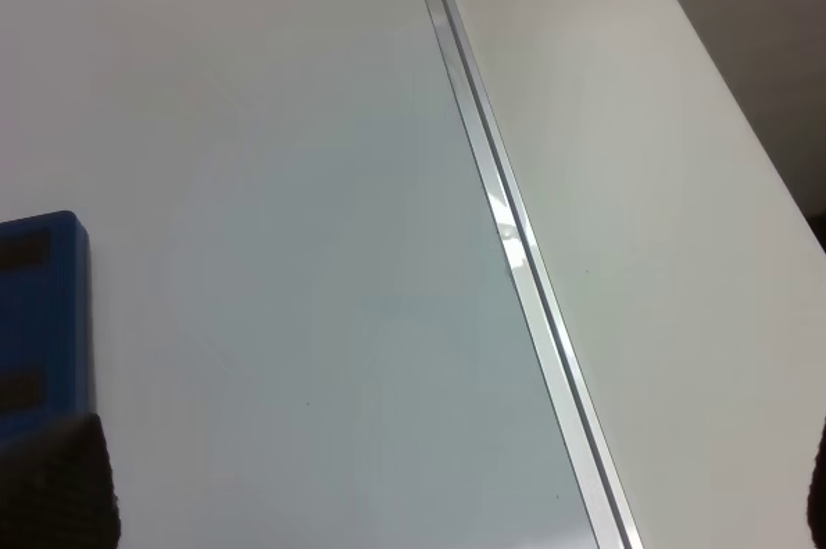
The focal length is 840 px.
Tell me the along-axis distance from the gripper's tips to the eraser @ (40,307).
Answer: 25.1cm or so.
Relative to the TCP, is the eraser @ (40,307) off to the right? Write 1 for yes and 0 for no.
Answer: 0
